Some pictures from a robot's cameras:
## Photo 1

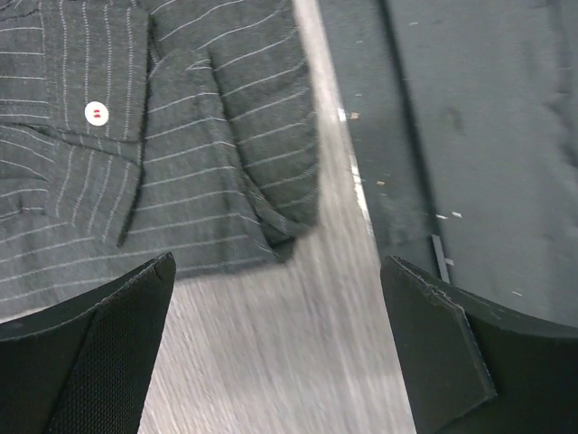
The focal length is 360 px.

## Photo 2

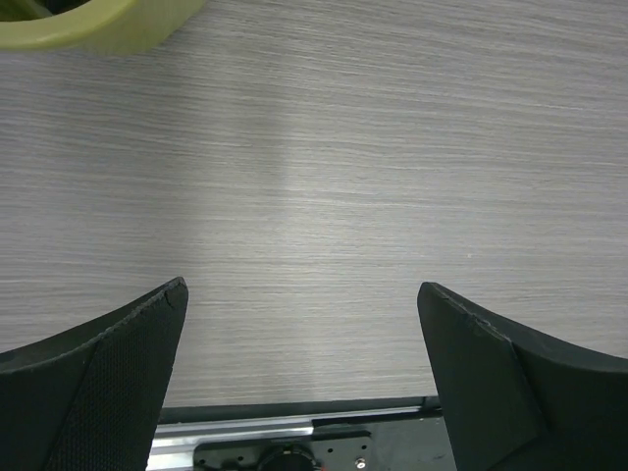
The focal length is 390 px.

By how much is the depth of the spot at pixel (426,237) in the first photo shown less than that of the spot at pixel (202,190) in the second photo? 0.169 meters
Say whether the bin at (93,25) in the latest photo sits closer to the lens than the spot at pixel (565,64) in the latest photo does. Yes
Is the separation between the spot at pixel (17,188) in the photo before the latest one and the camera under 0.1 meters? No
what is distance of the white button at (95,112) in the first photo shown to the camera 0.176 meters
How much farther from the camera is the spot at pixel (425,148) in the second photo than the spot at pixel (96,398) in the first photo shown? 0.278 meters
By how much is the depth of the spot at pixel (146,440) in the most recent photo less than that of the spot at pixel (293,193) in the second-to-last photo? 0.063 meters
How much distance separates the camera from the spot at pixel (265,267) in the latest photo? 0.367 meters
